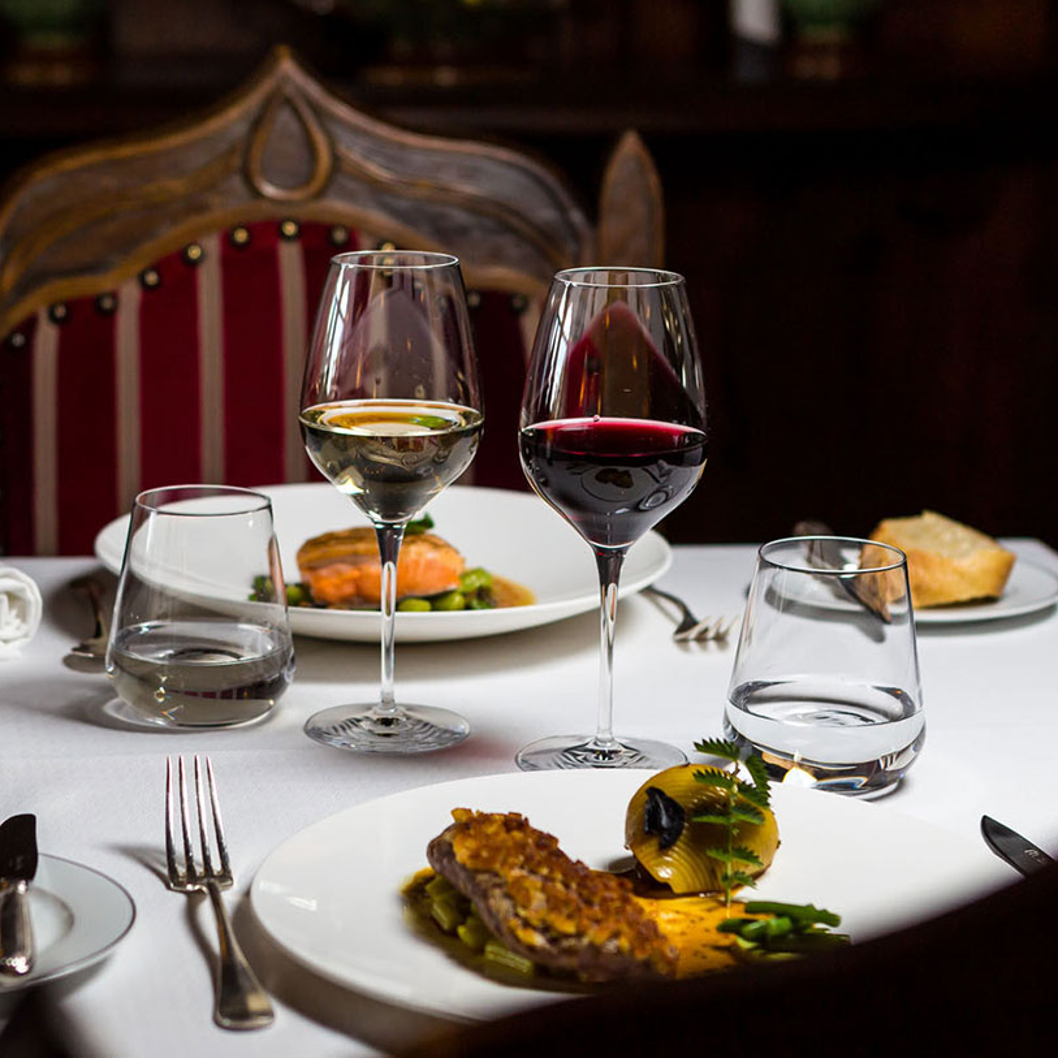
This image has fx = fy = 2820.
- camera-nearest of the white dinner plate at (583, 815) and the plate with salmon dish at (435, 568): the white dinner plate
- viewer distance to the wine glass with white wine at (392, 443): 1.2 m
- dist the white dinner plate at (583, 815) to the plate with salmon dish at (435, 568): 0.3 m
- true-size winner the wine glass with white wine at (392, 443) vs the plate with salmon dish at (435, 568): the plate with salmon dish
